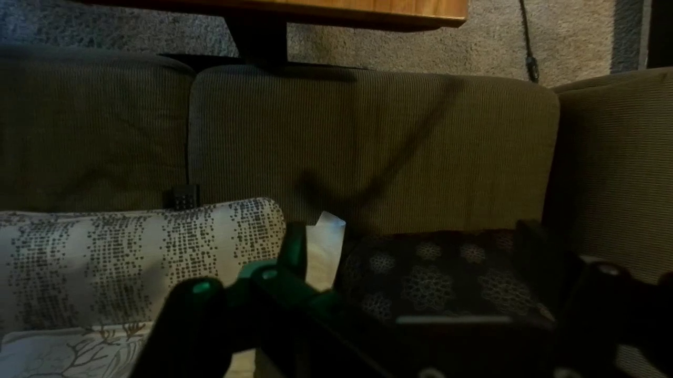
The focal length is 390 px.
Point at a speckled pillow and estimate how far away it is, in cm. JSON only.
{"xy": [94, 265], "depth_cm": 64.4}
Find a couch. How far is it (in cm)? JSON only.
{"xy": [419, 153], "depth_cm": 86.4}
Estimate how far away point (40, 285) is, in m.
0.637
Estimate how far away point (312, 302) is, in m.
0.095
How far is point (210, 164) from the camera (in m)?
0.793
